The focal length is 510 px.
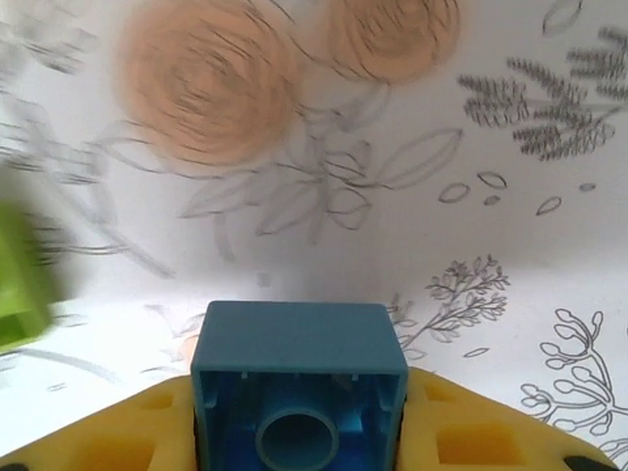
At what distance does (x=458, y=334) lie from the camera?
0.413 feet

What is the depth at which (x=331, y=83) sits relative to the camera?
108 millimetres

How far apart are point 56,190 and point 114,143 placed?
18 millimetres

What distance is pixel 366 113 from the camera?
110mm

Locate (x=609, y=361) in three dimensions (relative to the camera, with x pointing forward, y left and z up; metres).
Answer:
(0.128, -0.071, -0.030)

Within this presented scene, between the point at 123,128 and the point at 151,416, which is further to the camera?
the point at 123,128

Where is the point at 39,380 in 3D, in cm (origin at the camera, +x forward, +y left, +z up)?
(13.0, 7.1, -3.7)

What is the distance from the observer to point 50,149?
112mm

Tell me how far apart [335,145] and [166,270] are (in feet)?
0.162

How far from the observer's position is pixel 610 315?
12.4 centimetres

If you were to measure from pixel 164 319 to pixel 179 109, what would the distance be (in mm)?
51

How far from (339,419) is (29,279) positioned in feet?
0.257

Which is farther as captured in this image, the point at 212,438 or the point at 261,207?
the point at 261,207

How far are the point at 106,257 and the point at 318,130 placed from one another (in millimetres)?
58

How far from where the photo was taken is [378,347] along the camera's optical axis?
77mm

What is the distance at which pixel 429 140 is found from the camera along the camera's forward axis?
11.2cm

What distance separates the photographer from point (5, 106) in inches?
4.29

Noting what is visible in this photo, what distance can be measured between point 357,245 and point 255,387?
4.7 cm

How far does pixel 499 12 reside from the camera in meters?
0.104

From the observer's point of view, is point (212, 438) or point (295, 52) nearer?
point (212, 438)

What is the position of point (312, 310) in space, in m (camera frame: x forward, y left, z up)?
(0.087, 0.000, -0.012)
